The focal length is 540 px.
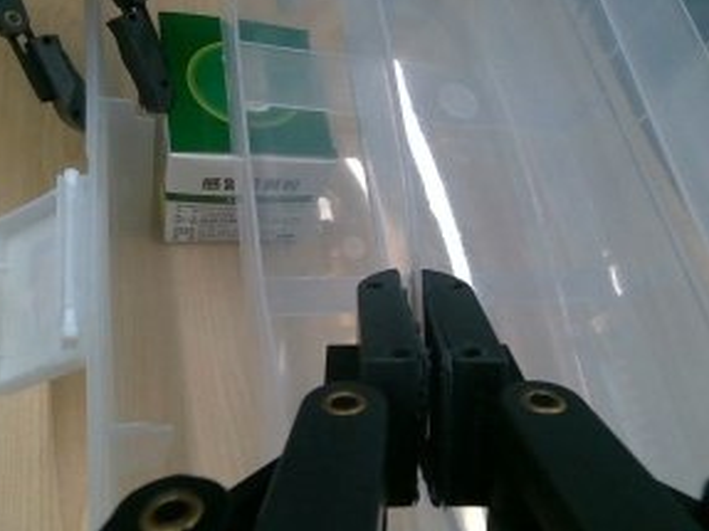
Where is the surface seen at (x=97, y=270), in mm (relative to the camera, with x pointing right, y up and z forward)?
(-84, -2, 177)

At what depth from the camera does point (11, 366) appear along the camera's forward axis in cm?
18.4

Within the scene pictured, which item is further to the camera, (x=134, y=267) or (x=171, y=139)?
(x=134, y=267)

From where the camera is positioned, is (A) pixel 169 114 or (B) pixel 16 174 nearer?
(A) pixel 169 114

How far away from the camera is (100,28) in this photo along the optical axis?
8.85 inches

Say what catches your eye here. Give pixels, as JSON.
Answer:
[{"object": "clear inner tray", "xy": [534, 228]}]

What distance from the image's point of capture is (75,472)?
0.232 metres

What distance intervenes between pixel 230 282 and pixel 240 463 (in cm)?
9.4

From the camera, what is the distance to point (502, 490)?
71mm

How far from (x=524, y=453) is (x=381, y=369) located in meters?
0.024

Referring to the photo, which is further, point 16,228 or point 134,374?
point 134,374

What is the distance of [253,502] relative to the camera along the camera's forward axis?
62 millimetres

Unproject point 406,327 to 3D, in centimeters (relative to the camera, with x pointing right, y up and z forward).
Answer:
(0.9, -1.0, 8.9)

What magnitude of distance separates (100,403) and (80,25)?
0.282 meters

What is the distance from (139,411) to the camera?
0.251 m

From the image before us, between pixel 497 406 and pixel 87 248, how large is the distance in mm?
154

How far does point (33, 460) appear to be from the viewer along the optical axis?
0.750 feet

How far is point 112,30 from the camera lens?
225 mm
